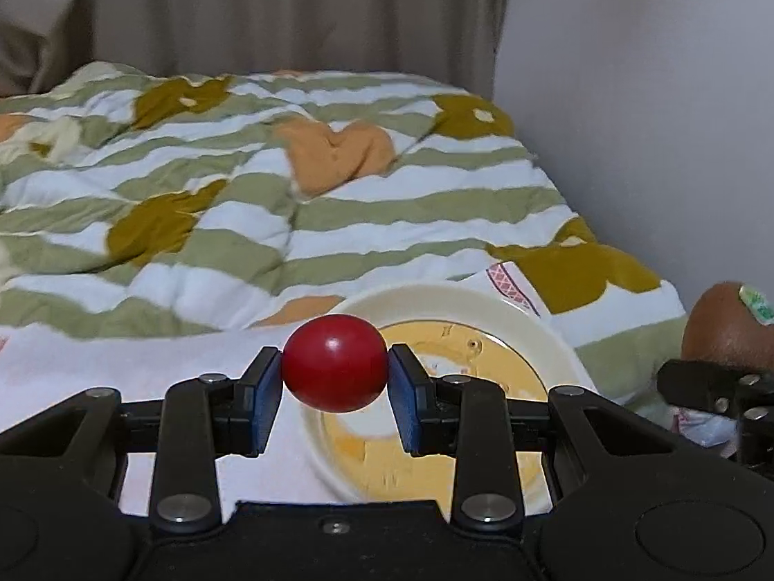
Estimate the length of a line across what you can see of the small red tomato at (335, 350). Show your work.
True span ≈ 2.9 cm
Opposite edges: (335, 314), (335, 413)
Span in pixels = 413 − 314 = 99 px
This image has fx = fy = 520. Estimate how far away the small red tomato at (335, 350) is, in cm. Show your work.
Distance = focal length × true span ÷ span in pixels = 520 × 2.9 ÷ 99 = 15.2 cm
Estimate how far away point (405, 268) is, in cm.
67.8
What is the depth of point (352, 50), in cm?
139.4
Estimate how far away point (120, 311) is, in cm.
58.9
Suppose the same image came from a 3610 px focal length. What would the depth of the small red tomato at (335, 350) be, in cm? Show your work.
Distance = focal length × true span ÷ span in pixels = 3610 × 2.9 ÷ 99 = 105.7 cm
